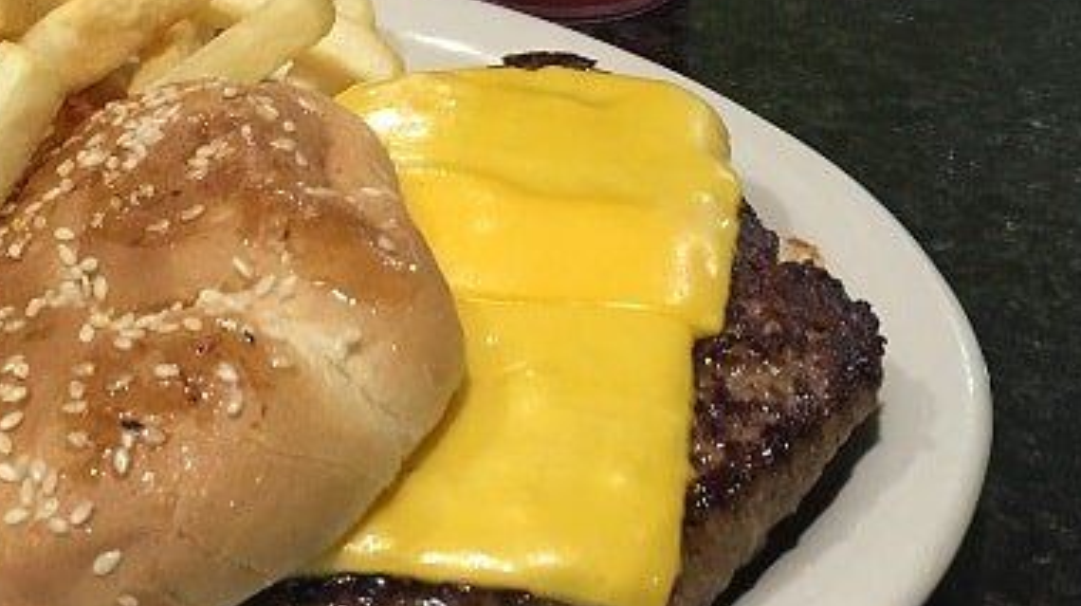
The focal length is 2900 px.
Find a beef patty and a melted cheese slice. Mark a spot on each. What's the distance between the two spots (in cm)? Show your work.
Beef patty: pixel (729, 516), depth ≈ 41.1 cm
Melted cheese slice: pixel (556, 331), depth ≈ 43.2 cm
Offset in the image plane ≈ 3.4 cm
Depth offset = 43.2 − 41.1 = 2.1 cm
Straight-line distance = √(offset in the image plane² + depth offset²) = √(3.4² + 2.1²) = 4.0 cm
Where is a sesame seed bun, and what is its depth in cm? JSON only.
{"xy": [123, 413], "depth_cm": 40.6}
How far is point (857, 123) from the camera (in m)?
0.572
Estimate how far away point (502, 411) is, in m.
0.421
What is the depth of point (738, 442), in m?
0.418
